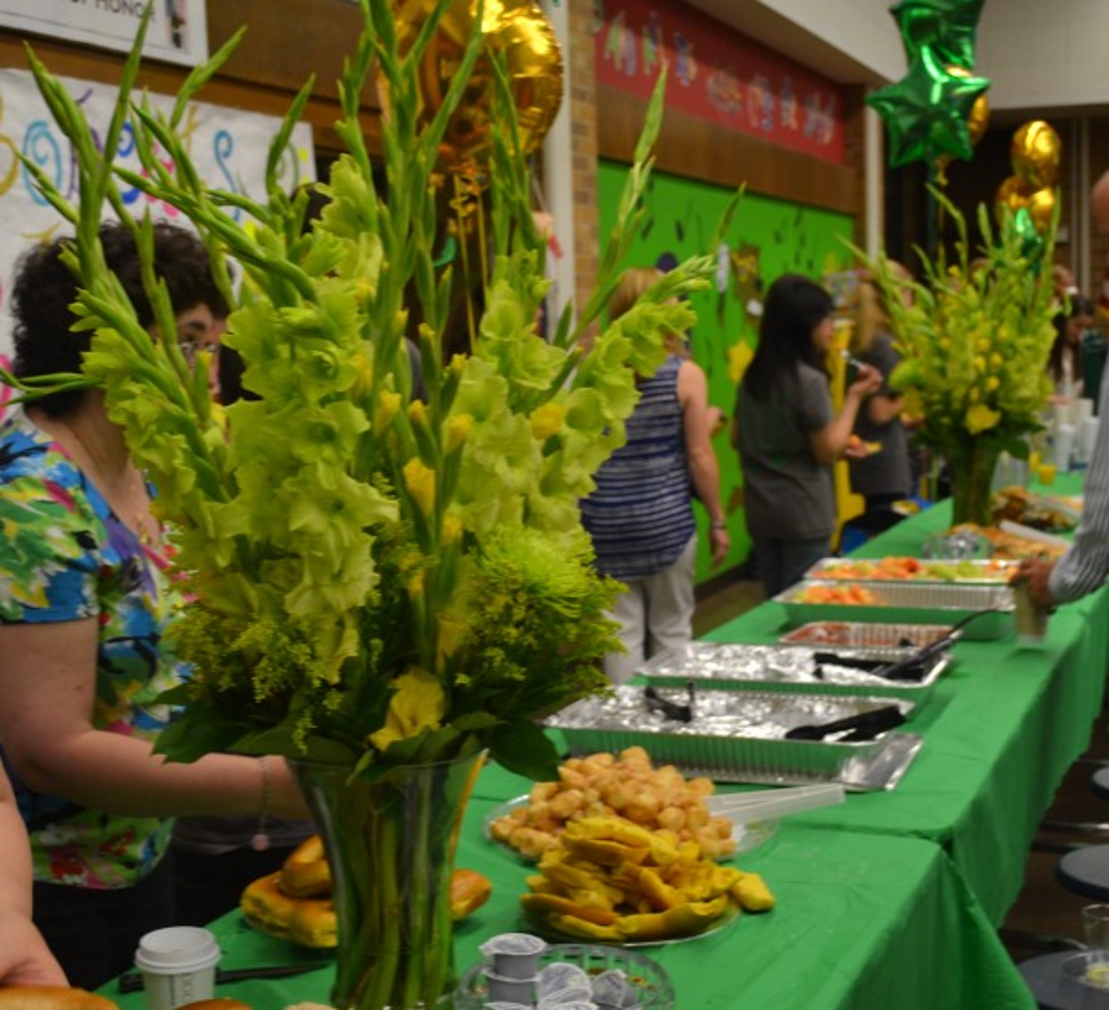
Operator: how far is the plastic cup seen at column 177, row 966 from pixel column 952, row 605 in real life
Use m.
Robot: About 2.35 meters.
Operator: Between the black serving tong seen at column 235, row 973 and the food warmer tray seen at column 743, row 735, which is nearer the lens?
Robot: The black serving tong.
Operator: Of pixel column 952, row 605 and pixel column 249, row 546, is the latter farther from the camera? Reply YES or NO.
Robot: NO.
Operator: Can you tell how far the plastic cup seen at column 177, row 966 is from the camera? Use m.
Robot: About 2.47 meters.
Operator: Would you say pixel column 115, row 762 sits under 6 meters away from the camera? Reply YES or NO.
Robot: YES.
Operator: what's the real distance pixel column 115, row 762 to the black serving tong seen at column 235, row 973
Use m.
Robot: About 0.33 meters.
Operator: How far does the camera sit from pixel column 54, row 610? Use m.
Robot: About 2.86 meters.
